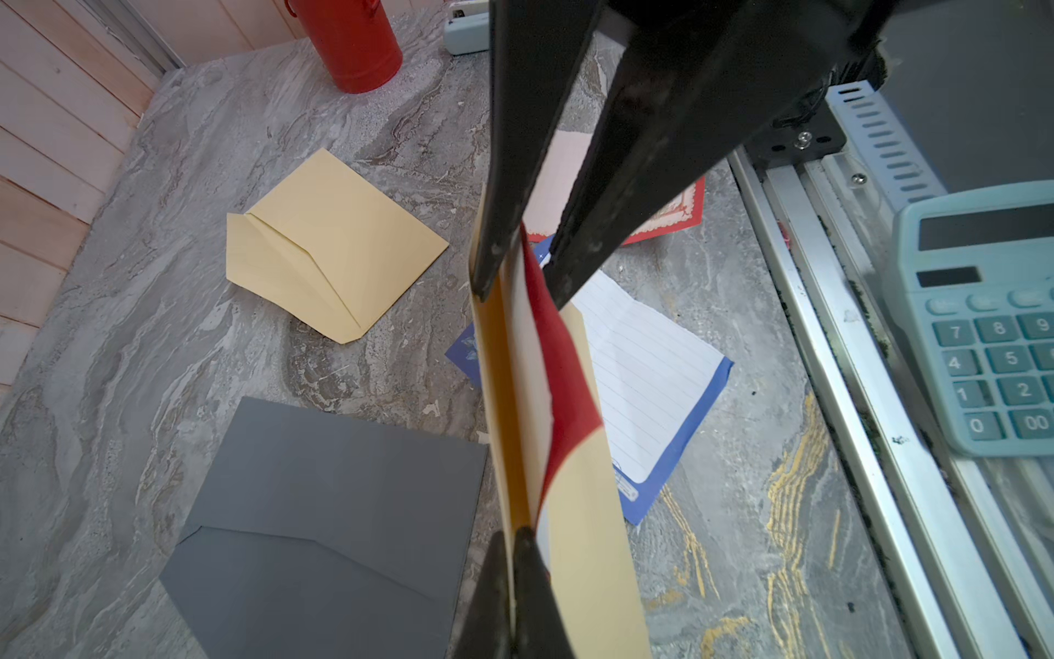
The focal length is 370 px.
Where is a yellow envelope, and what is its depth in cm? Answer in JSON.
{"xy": [327, 248], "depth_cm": 35.4}
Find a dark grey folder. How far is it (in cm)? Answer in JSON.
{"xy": [316, 564], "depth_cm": 25.0}
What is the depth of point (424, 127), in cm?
39.9
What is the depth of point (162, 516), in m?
0.282
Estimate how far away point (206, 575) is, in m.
0.259
